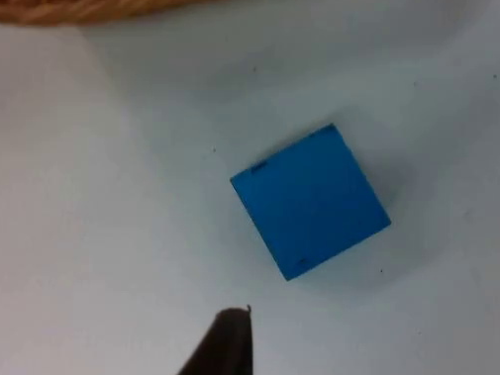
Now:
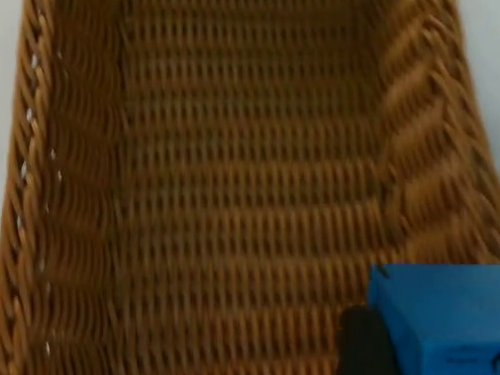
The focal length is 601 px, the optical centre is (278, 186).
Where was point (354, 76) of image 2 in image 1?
out of view
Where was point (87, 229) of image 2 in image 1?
out of view
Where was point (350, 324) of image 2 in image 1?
on the gripper
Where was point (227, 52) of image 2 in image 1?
out of view
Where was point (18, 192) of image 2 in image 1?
out of view
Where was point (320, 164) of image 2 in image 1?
out of view
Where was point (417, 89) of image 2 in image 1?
out of view
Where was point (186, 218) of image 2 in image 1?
out of view
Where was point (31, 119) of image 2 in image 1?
out of view
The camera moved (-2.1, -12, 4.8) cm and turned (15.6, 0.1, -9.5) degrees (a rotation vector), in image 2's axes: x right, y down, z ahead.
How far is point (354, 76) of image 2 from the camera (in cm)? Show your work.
In image 1: out of view, so can't triangulate
Estimated depth ≈ 32.6 cm
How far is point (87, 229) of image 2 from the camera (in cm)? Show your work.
In image 1: out of view, so can't triangulate
Estimated depth ≈ 26.8 cm
